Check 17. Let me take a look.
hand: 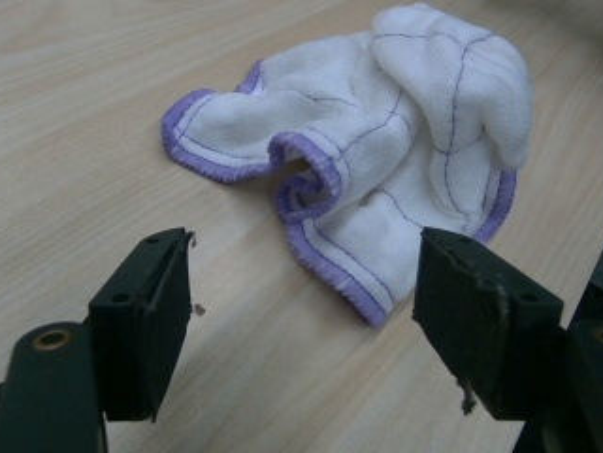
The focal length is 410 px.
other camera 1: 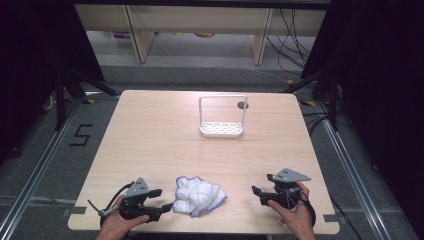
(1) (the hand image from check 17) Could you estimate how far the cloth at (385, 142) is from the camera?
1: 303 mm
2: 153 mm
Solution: 2
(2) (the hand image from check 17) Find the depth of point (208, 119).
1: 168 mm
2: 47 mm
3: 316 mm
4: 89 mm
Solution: 1
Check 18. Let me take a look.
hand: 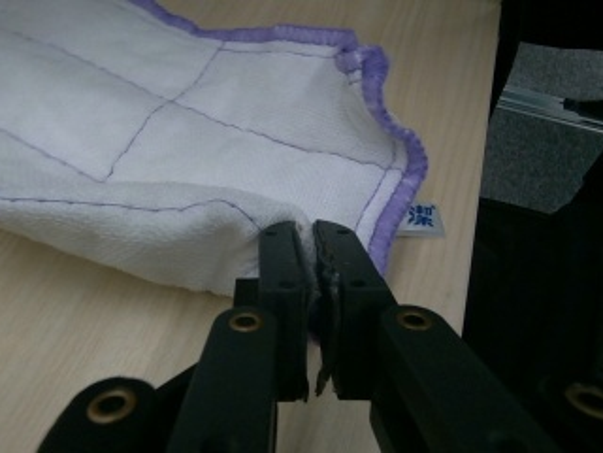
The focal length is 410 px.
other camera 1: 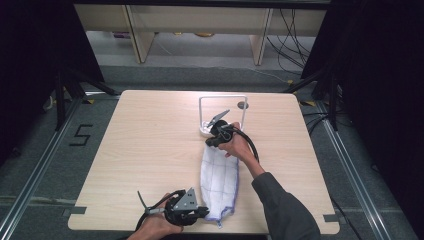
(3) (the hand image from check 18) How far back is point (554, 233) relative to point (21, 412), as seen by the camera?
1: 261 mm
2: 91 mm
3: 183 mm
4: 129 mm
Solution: 3
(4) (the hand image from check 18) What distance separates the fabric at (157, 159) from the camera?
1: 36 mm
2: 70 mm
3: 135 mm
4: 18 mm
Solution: 3
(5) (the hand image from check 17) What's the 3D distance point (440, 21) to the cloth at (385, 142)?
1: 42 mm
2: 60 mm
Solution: 2
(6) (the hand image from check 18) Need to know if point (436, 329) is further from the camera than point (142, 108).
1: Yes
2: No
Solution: 2
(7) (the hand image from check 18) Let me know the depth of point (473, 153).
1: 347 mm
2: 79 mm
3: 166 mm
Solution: 3
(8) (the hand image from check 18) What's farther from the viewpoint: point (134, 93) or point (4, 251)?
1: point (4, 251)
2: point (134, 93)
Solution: 2
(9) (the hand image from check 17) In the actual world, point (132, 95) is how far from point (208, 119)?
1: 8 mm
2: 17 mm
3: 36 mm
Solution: 3
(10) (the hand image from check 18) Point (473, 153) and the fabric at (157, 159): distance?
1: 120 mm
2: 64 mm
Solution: 1
